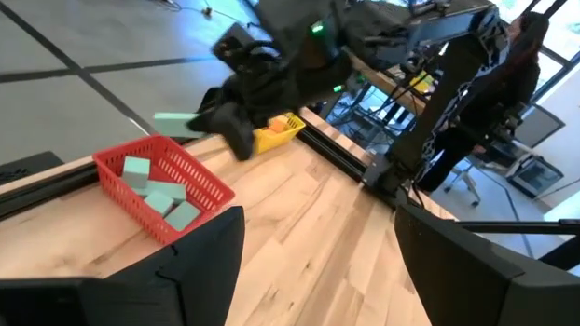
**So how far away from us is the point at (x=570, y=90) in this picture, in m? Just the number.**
4.065

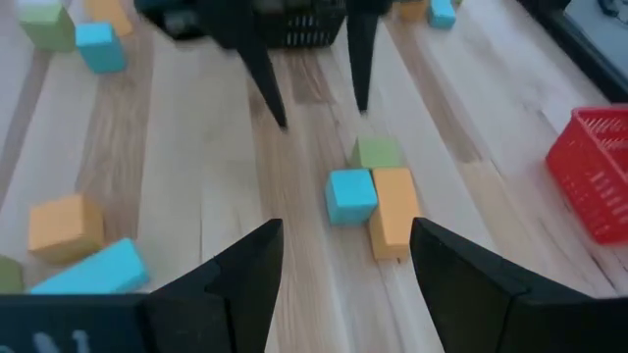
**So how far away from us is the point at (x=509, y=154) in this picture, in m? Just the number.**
0.301

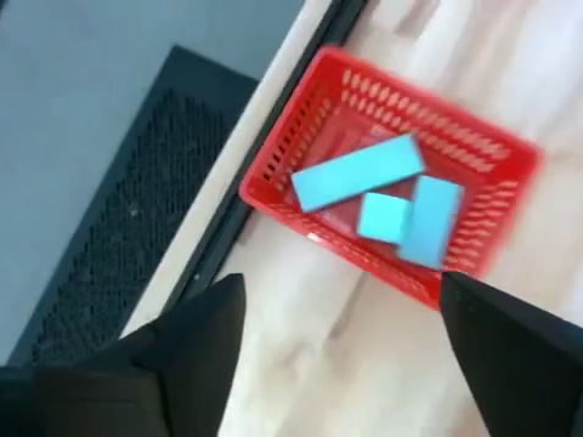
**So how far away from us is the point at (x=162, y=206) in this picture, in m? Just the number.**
0.701

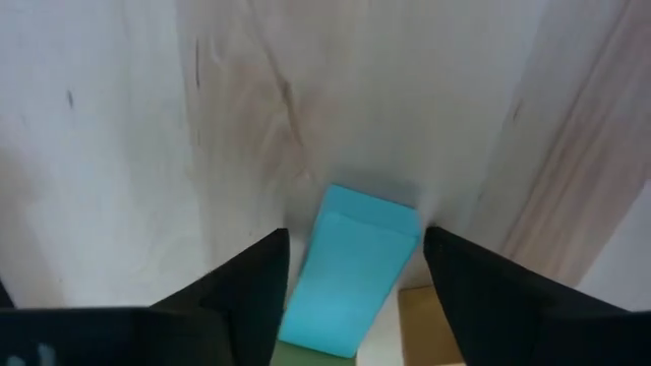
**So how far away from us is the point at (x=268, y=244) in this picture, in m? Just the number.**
0.090

